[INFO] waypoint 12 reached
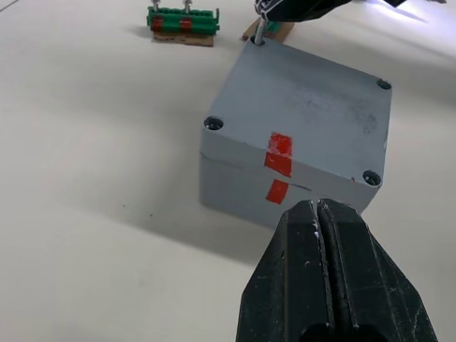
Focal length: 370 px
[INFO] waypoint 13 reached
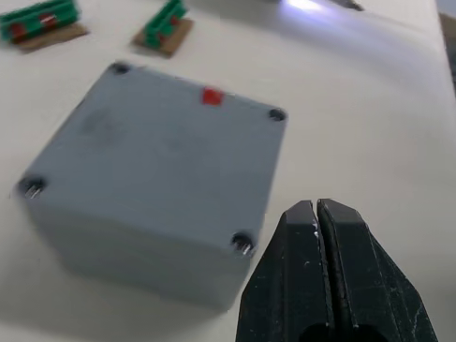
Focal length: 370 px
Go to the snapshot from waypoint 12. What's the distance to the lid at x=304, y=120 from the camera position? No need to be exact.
15 centimeters
